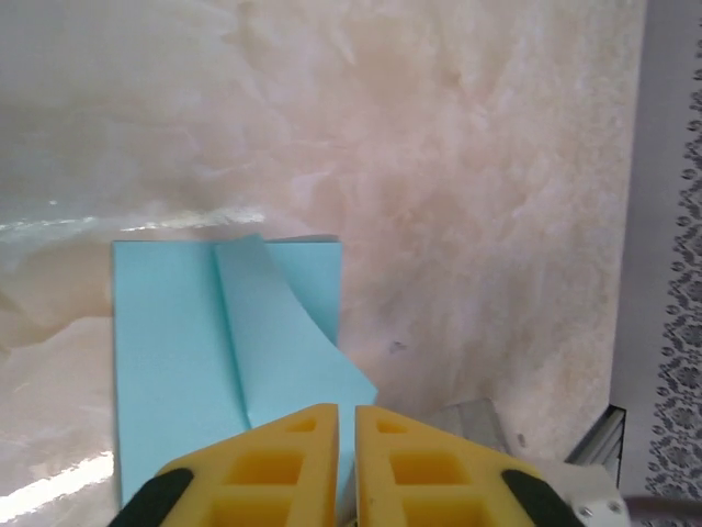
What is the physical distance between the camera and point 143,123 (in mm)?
132

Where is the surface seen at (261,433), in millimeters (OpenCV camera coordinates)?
(-14, 29, 75)

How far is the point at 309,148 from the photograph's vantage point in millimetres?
177

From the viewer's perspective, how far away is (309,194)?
0.591 feet

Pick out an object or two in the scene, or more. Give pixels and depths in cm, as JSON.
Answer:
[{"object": "paper", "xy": [208, 351], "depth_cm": 15.7}]

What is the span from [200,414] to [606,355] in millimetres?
533

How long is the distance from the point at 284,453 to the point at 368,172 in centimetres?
15.3

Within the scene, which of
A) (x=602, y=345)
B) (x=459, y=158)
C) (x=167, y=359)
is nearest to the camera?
(x=167, y=359)

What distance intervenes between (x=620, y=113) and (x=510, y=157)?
0.26 metres

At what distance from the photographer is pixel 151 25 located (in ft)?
0.43

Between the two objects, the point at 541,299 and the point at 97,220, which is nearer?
the point at 97,220

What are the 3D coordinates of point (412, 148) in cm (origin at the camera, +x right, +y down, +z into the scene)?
(3.6, -6.1, 22.3)

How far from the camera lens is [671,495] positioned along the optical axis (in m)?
0.62

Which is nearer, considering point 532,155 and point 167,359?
point 167,359

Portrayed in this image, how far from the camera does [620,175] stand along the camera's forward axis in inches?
18.96

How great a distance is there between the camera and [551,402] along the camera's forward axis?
0.41m

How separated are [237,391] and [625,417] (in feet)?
2.25

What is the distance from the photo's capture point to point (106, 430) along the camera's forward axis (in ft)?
0.45
